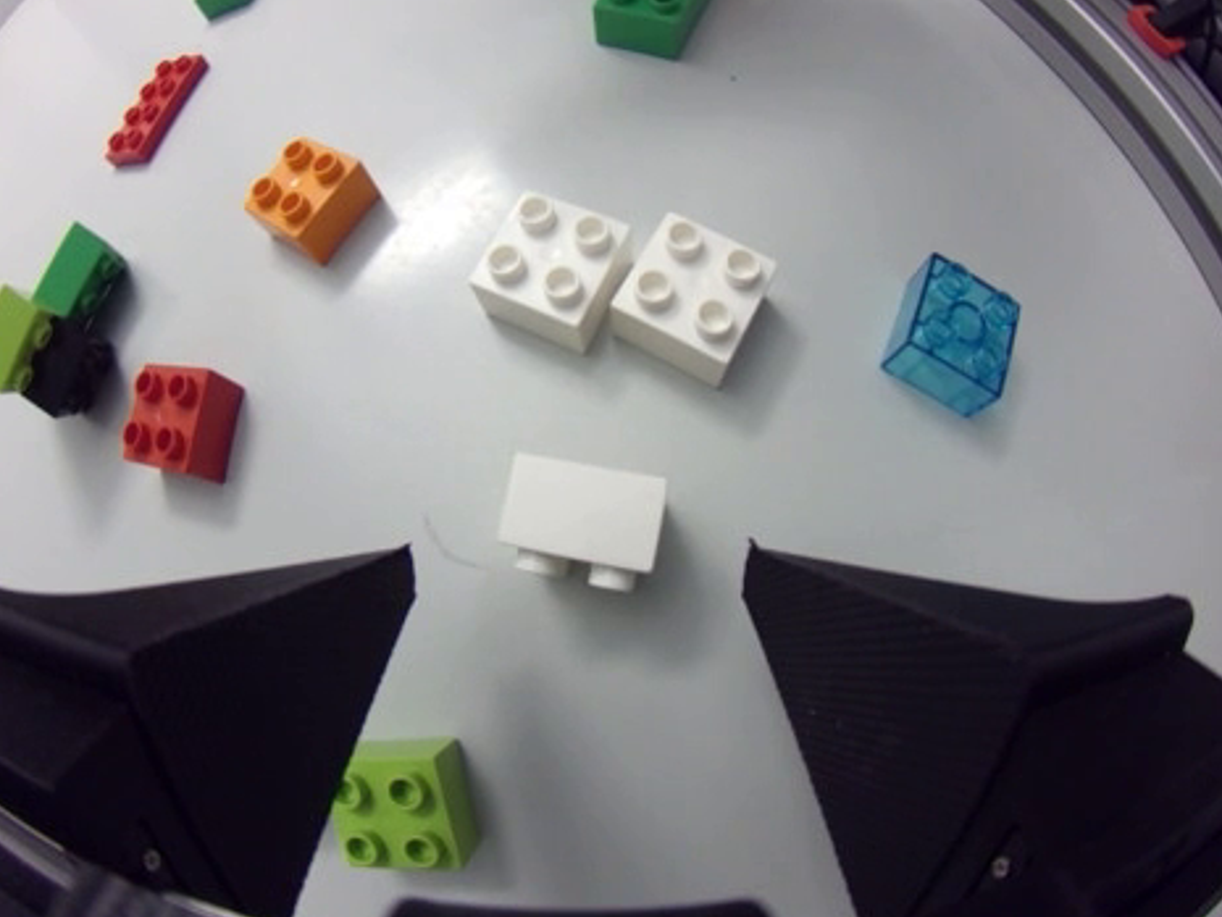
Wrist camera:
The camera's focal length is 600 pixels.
Question: Straight-line distance, the white brick at column 582, row 516 to the lime brick at column 406, row 807, in metres? Digits only.
Answer: 0.08

Question: How far should the jaws open to grab the white brick at column 582, row 516, in metres? Digits only.
Answer: 0.02

Question: In the real world, how long is the white brick at column 582, row 516, in metres? Digits only.
Answer: 0.03

